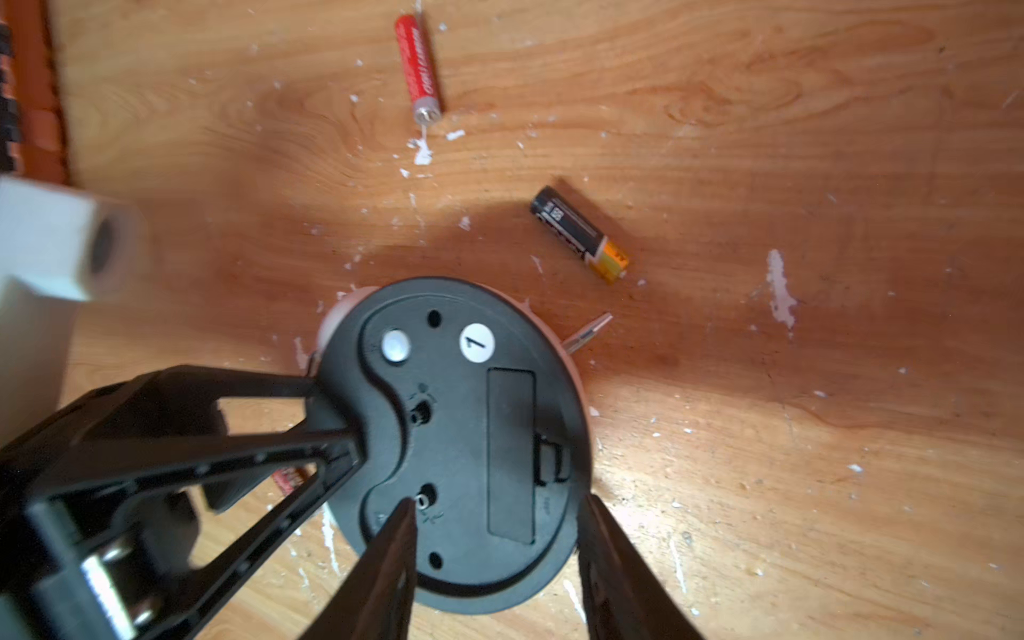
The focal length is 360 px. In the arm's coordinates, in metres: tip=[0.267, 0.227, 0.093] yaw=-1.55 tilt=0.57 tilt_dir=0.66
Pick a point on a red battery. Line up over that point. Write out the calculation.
Red battery: at (421, 83)
Where the gripper would land: (531, 473)
Offset right in the image ~ -0.069 m
Offset up in the image ~ 0.154 m
Image right, in the arm's axes = (cos(yaw), sin(yaw)) = (cos(-1.55), sin(-1.55)) = (0.021, -1.000)
Image up, in the arm's axes = (-sin(yaw), cos(yaw)) = (1.000, 0.021)
Move = offset right * image right + offset up * image up = -0.069 * (0.021, -1.000) + 0.154 * (1.000, 0.021) = (0.153, 0.072) m
Target = tip + move = (0.267, 0.227) + (0.153, 0.072) = (0.420, 0.299) m
Distance to move = sqrt(0.153**2 + 0.072**2) = 0.169 m
Lined up before the move (within 0.02 m)? 0.169 >= 0.02, so no
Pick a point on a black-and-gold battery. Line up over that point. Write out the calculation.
Black-and-gold battery: at (584, 238)
Where the gripper would land: (531, 473)
Offset right in the image ~ 0.011 m
Offset up in the image ~ 0.079 m
Image right, in the arm's axes = (cos(yaw), sin(yaw)) = (cos(-1.55), sin(-1.55)) = (0.021, -1.000)
Image up, in the arm's axes = (-sin(yaw), cos(yaw)) = (1.000, 0.021)
Move = offset right * image right + offset up * image up = 0.011 * (0.021, -1.000) + 0.079 * (1.000, 0.021) = (0.079, -0.009) m
Target = tip + move = (0.267, 0.227) + (0.079, -0.009) = (0.346, 0.218) m
Distance to move = sqrt(0.079**2 + (-0.009)**2) = 0.080 m
Lined up before the move (within 0.02 m)? 0.080 >= 0.02, so no
